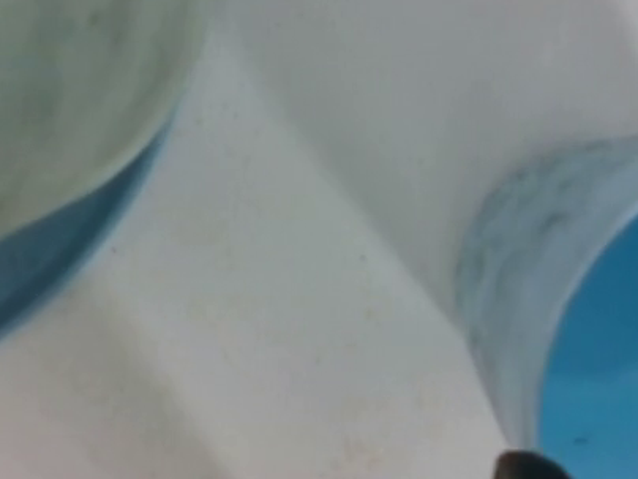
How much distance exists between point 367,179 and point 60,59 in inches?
2.78

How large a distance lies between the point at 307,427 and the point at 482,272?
5.7 centimetres

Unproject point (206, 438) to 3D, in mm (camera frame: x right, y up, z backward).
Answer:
(-26, -46, -217)

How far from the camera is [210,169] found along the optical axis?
0.683ft

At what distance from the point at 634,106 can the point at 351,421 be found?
3.72 inches

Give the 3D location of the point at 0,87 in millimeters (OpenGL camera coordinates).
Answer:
(-66, 32, -196)

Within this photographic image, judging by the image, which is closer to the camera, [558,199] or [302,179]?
[558,199]

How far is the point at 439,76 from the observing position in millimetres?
211

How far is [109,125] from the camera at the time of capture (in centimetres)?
20.0

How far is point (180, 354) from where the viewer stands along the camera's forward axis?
214 millimetres

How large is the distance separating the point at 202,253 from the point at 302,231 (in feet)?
0.075

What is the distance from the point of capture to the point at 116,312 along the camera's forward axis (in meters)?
0.211

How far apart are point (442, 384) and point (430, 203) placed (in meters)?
0.043

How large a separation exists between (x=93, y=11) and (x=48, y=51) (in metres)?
0.013

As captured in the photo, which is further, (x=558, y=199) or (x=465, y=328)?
(x=465, y=328)

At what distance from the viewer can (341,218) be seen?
0.700 ft

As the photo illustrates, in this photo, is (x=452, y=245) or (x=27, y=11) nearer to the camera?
(x=27, y=11)

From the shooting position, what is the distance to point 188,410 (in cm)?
21.6

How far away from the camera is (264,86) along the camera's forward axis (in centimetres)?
20.7

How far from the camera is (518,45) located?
0.212 m

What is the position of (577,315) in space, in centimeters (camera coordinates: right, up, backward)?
(5.8, -1.7, -22.1)
